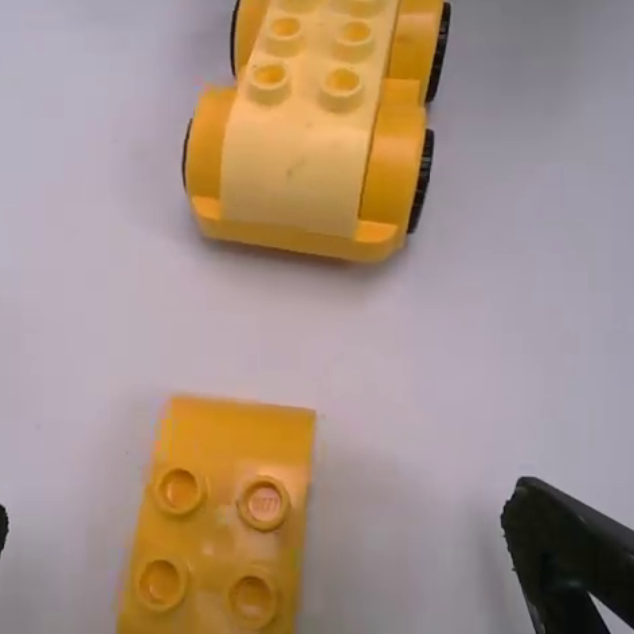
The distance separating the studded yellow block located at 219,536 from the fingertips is 0.8 cm.
